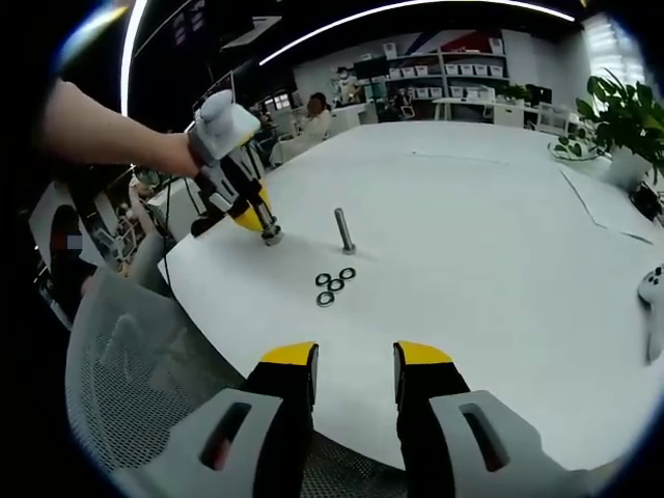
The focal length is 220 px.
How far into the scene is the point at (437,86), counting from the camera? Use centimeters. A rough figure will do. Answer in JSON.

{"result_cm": 368}

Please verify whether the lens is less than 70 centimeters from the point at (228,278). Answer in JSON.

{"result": true}

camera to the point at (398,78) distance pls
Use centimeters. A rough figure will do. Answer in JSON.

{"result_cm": 402}

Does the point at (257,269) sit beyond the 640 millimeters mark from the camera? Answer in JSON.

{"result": false}

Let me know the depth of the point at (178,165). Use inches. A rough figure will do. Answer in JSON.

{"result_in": 8}

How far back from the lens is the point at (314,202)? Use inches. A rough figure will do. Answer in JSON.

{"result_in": 17}

